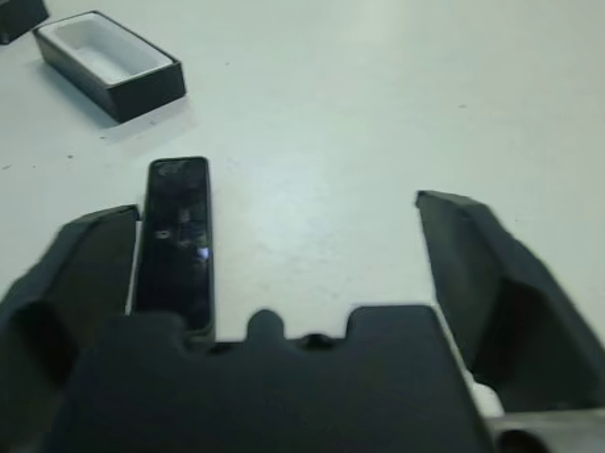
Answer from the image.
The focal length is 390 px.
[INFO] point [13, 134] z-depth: 21.2cm
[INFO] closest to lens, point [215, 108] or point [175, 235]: Point [175, 235]
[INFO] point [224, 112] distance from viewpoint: 24.1cm
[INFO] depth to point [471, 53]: 30.4cm
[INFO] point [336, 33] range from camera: 31.8cm
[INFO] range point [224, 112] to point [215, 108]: 0.7cm
